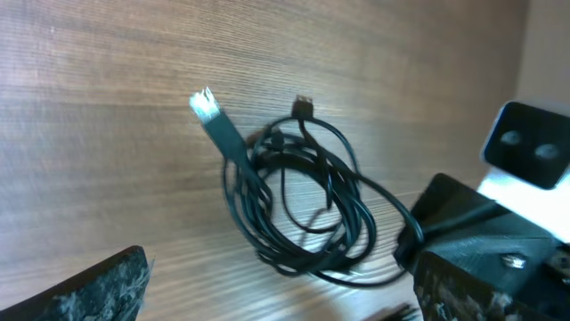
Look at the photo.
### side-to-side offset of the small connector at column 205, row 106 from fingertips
7.5cm to the left

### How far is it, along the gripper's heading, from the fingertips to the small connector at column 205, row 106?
19.5cm

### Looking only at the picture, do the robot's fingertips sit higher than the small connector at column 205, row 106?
no

